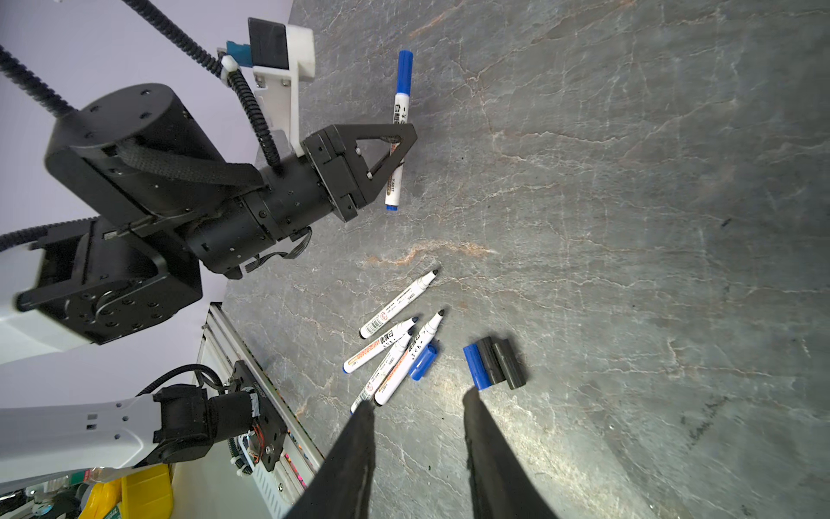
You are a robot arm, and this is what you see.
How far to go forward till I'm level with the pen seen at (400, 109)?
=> 0.237 m.
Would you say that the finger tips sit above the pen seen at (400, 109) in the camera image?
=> No.
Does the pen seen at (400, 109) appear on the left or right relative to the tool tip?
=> Left.
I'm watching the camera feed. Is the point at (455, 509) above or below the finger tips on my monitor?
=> Below.
